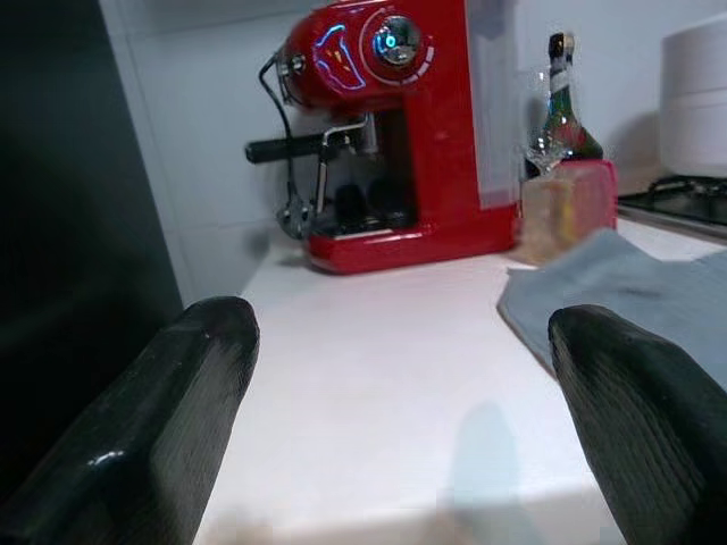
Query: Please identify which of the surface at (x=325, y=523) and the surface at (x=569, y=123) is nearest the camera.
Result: The surface at (x=325, y=523)
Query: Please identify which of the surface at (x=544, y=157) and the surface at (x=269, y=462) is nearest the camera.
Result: The surface at (x=269, y=462)
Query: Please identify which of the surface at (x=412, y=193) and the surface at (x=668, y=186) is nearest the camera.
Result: The surface at (x=412, y=193)
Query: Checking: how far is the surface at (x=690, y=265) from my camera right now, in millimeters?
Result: 321 mm
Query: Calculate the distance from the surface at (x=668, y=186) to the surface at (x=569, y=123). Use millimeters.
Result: 192 mm
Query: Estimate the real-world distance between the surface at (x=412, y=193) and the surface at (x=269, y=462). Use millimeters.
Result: 338 mm
